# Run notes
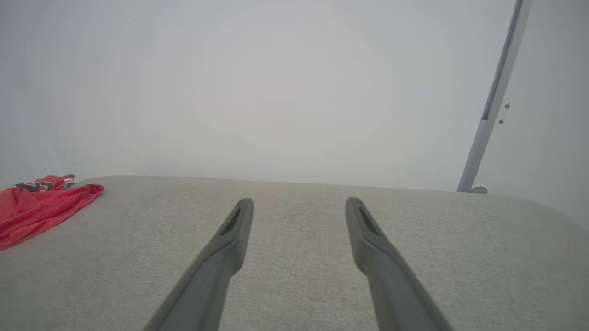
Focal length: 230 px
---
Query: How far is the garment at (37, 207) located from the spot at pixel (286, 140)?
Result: Close to 50.3 cm.
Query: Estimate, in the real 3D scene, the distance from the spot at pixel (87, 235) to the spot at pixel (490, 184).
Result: 91.6 cm
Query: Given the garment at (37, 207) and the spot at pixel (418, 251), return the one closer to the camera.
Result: The spot at pixel (418, 251), it seems.
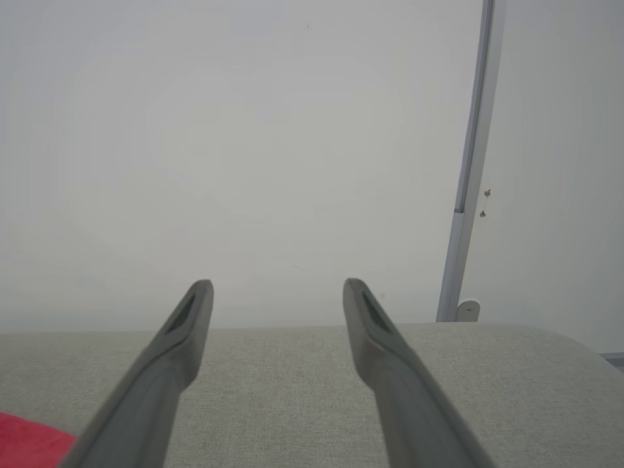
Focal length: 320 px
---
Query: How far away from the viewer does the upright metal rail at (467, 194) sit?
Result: That's 60.6 cm.
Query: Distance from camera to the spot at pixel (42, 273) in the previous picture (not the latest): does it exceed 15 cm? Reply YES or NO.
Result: YES
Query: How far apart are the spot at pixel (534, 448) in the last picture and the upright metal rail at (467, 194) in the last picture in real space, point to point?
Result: Roughly 41.3 cm in a straight line.
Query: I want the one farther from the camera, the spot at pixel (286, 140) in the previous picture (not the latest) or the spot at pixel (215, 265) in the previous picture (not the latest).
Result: The spot at pixel (286, 140) in the previous picture (not the latest), by depth.
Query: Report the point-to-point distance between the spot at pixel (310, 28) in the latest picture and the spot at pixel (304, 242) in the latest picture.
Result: approx 31.8 cm
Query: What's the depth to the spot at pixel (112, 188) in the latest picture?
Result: I'd estimate 48.3 cm.
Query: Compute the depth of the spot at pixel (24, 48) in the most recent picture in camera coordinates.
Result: It's 40.3 cm away.
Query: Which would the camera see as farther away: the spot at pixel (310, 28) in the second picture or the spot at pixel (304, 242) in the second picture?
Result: The spot at pixel (304, 242) in the second picture is farther.
